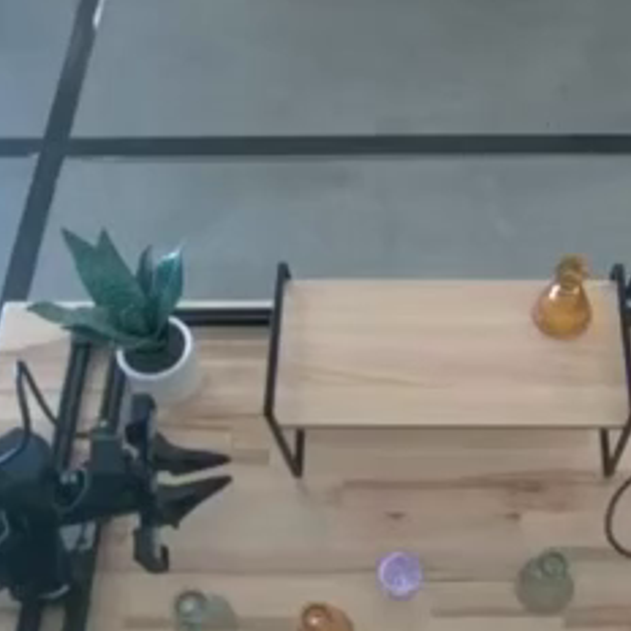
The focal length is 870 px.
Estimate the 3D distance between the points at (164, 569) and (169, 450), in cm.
12.2
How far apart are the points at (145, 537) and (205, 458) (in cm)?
10.5
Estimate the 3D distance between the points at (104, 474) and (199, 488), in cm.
9.9
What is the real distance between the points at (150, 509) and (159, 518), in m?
0.013
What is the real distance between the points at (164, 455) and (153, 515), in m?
0.064
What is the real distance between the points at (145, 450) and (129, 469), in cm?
4.0
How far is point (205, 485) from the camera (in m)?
0.884
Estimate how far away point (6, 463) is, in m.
0.802
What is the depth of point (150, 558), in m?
0.835
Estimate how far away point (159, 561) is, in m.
0.847
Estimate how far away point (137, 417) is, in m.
0.898
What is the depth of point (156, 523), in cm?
87.5
